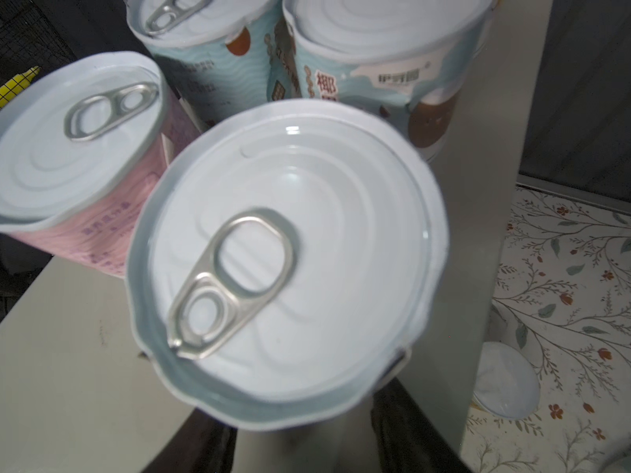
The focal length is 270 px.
In this image, which is closer: point (427, 184) or point (602, 385)?
(A) point (602, 385)
(B) point (427, 184)
(B) point (427, 184)

From this vantage point, how far off is point (133, 168)?
(A) 31.4 cm
(B) 7.9 cm
(C) 15.8 cm
(B) 7.9 cm

What's the range from the camera to point (206, 35)?
(A) 9.9 cm
(B) 6.0 cm
(C) 16.2 cm
(A) 9.9 cm

Depth of point (95, 166) from the viewer?
(A) 5.8 cm
(B) 8.2 cm
(C) 11.6 cm
(D) 16.3 cm
(B) 8.2 cm

Can you tell how far point (618, 87) is from the camera?
(A) 8.2 cm
(B) 35.6 cm
(C) 17.1 cm
(B) 35.6 cm

Based on this photo, what's the distance between point (133, 168) and point (206, 35)?
(A) 1.6 cm
(B) 3.0 cm
(C) 5.8 cm
(D) 0.8 cm
(C) 5.8 cm

How far is point (47, 283) from where the picture was taken?
(A) 13.9 cm
(B) 7.4 cm
(C) 3.9 cm
(D) 26.2 cm
(A) 13.9 cm

